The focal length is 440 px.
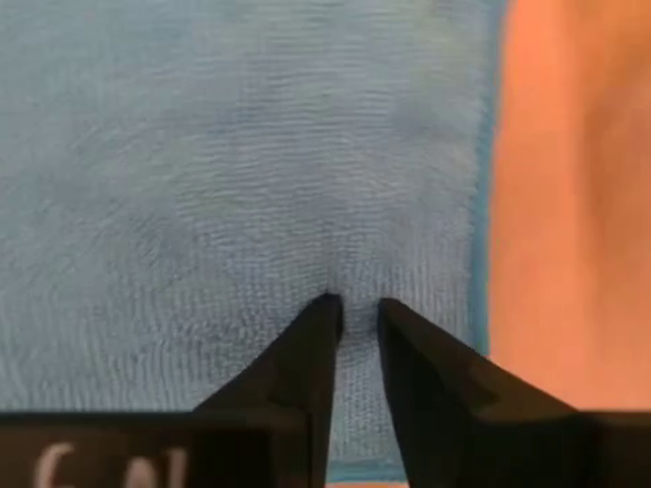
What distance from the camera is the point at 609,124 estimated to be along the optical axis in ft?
0.426

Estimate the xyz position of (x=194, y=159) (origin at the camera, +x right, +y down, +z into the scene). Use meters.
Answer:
(-0.031, -0.020, 0.103)

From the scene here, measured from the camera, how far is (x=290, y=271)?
110 millimetres

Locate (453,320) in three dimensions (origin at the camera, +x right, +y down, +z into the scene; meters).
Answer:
(0.036, 0.021, 0.122)

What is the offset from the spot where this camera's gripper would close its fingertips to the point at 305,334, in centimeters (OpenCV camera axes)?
(-1.3, -0.2, -3.0)

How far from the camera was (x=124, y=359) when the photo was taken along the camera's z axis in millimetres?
104

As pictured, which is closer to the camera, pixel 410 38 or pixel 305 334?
pixel 305 334

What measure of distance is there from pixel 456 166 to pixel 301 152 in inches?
1.69

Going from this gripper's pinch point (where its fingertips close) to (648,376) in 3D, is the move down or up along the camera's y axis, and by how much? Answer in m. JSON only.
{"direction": "down", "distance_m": 0.023}

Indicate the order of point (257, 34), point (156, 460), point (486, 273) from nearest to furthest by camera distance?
point (156, 460), point (257, 34), point (486, 273)

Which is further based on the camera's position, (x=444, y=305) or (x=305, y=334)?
(x=444, y=305)

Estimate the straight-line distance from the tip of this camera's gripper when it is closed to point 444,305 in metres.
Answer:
0.026

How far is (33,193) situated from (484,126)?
11.3 centimetres

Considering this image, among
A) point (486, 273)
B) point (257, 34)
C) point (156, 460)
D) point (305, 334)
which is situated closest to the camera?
point (156, 460)

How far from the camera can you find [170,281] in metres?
0.104

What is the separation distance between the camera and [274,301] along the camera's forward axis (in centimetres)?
11.0

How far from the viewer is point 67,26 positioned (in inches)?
3.68

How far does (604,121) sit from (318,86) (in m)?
0.087

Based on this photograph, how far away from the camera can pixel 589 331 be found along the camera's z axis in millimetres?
132

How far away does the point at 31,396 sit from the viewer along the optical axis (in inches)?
3.92

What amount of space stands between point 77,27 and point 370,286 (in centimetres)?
9.0

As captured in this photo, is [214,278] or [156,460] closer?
[156,460]

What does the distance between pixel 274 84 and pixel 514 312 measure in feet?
0.299

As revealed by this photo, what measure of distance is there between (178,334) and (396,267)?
57 millimetres

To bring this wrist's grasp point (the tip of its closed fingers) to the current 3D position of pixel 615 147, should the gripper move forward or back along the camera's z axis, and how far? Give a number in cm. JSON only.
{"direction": "forward", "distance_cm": 2.2}

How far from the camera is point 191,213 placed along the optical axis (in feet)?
0.341

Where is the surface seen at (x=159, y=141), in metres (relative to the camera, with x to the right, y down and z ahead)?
(-0.038, -0.024, 0.101)
